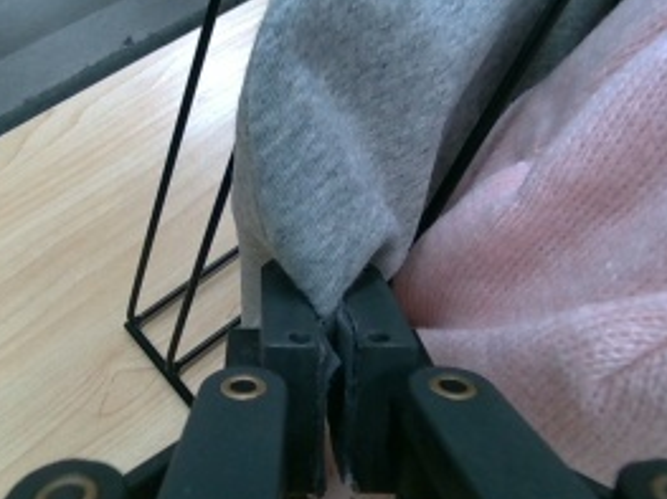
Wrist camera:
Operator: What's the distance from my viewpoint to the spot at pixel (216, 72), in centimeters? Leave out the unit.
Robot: 35.0
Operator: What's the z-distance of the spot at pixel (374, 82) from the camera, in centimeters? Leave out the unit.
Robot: 9.4
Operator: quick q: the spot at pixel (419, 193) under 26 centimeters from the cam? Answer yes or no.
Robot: Yes
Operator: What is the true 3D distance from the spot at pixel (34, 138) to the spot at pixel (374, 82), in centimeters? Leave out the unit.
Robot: 28.4
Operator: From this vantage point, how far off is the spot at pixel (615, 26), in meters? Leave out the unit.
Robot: 0.108
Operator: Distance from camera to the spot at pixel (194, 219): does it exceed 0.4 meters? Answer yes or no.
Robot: No
